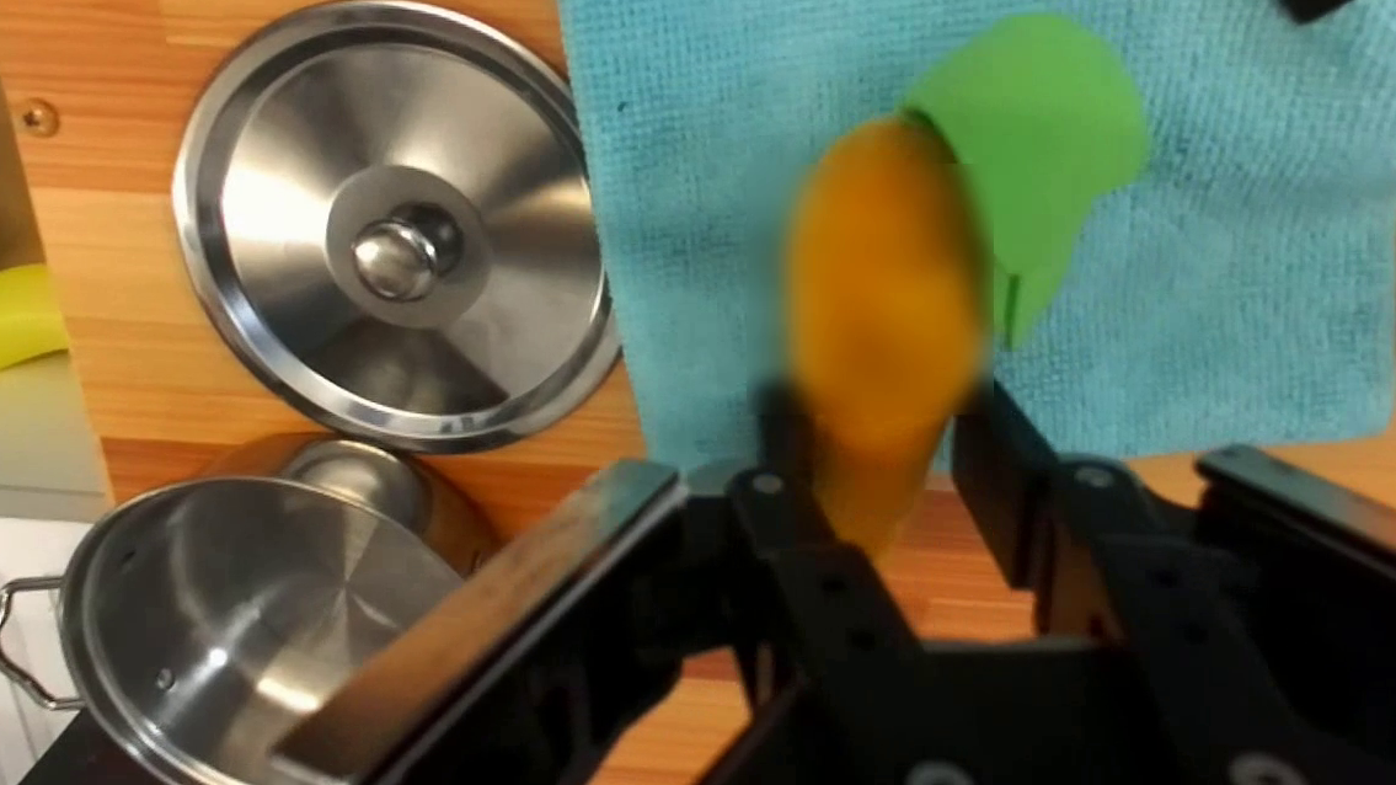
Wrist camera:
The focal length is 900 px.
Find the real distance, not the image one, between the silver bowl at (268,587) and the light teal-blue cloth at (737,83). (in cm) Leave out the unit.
16.4
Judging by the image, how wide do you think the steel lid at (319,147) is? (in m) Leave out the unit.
0.090
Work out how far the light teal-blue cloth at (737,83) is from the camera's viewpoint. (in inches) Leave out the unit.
6.7
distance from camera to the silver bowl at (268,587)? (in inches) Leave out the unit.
8.6
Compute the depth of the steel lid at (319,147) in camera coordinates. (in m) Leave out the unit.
0.186
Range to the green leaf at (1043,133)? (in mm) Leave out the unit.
153
